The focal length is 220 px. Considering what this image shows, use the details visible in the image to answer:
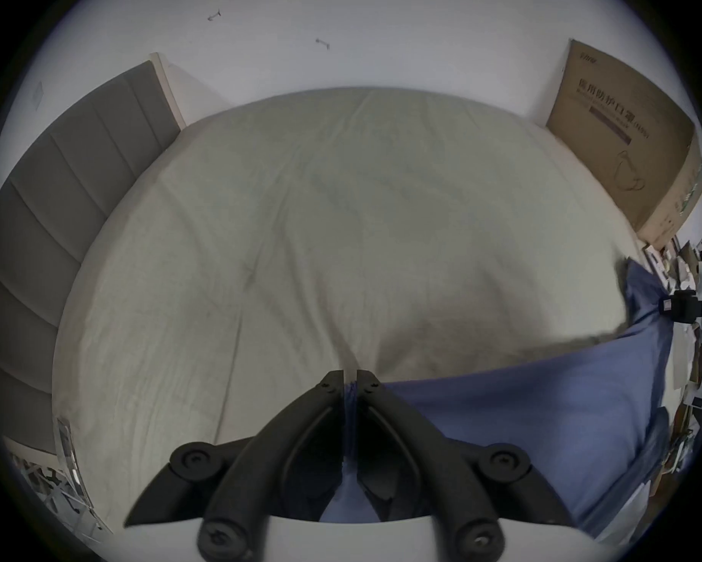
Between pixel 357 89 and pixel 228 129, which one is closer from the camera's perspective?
pixel 228 129

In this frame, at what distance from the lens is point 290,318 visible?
0.539 ft

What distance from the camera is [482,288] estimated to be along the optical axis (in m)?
0.170

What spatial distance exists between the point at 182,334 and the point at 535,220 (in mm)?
423

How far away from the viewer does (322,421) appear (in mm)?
69

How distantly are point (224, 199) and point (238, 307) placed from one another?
16.5cm

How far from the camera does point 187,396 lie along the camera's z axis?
13.2 centimetres

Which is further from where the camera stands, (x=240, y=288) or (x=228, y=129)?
(x=228, y=129)

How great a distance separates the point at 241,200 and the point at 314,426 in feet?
0.851

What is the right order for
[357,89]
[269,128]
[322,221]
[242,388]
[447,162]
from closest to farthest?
[242,388] → [322,221] → [447,162] → [269,128] → [357,89]

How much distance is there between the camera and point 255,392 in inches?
5.40

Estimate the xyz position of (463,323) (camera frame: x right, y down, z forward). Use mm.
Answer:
(90, 34, 157)

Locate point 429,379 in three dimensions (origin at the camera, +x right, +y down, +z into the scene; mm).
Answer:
(56, 70, 138)

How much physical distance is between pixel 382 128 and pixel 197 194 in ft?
1.065

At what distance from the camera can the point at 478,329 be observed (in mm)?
153

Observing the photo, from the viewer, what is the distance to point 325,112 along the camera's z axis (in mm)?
374

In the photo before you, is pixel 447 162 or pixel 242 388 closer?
pixel 242 388

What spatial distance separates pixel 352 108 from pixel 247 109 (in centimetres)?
35.7

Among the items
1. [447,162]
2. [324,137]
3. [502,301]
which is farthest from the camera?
[324,137]

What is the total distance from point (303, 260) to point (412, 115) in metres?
0.407

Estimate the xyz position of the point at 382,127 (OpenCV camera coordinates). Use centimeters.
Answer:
(5.6, -27.3, 32.1)

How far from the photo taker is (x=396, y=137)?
0.977ft

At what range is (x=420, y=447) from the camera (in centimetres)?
5.0
